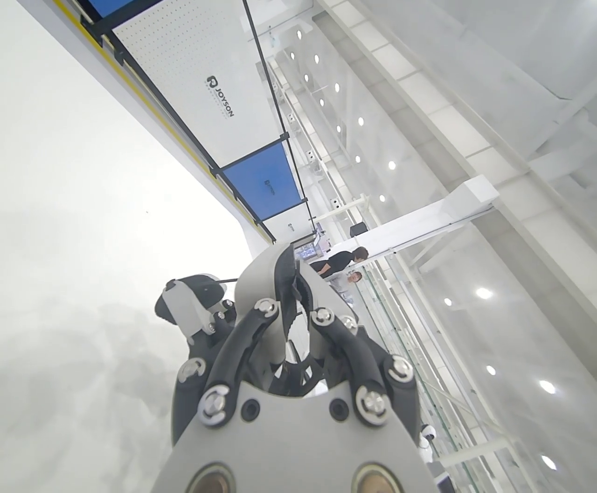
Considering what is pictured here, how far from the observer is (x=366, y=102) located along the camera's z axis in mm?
3824

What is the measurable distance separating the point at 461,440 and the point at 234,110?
6588 mm

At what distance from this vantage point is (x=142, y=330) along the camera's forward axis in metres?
0.235

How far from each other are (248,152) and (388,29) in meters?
3.248

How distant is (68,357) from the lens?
15.8cm

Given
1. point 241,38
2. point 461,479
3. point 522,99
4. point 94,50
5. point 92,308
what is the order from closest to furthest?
point 92,308, point 94,50, point 241,38, point 522,99, point 461,479

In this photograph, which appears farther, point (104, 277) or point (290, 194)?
point (290, 194)

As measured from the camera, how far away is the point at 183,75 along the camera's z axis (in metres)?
1.686

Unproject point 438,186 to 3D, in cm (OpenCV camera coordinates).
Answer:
(209.4, -107.5, 301.8)

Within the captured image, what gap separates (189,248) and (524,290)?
3.650 m

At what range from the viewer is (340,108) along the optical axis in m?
4.655

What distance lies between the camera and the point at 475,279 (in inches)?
124.55

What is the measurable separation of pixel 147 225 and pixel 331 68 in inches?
232.66

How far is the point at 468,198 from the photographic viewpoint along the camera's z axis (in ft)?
7.598

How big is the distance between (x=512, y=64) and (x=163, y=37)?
322.9 centimetres

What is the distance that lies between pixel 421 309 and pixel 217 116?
4.907 m

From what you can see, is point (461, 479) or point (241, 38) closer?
point (241, 38)

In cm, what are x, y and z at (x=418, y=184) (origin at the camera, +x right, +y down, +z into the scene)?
(201.2, -122.6, 337.1)

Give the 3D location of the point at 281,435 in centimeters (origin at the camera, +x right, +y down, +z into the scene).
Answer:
(-0.3, 4.5, 5.5)

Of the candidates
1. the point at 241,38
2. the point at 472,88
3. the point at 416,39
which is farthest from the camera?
the point at 416,39

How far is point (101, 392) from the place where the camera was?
170 mm

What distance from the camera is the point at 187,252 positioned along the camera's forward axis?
1.270ft

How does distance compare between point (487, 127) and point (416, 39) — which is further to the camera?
point (416, 39)
